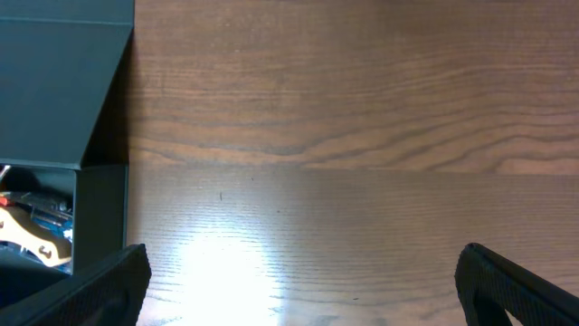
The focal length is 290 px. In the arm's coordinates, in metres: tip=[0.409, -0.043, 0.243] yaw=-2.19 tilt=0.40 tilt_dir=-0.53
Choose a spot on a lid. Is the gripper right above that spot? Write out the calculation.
Lid: pixel (65, 36)
Going straight down, the gripper lands at: (296, 185)
Offset right in the picture ≈ -0.274 m
Offset up in the picture ≈ 0.174 m
Picture right, in the arm's axes = (cos(yaw), sin(yaw)) = (cos(-2.19), sin(-2.19)) = (-0.580, -0.814)
Picture up, in the arm's axes = (-sin(yaw), cos(yaw)) = (0.814, -0.580)
Move = offset right × picture right + offset up × picture up = -0.274 × (-0.580, -0.814) + 0.174 × (0.814, -0.580) = (0.301, 0.122) m
New position = tip + move = (0.409, -0.043) + (0.301, 0.122) = (0.710, 0.079) m
Distance to move = √(0.301² + 0.122²) = 0.325 m
Lined up (within 0.02 m)? 0.325 ≥ 0.02, so no
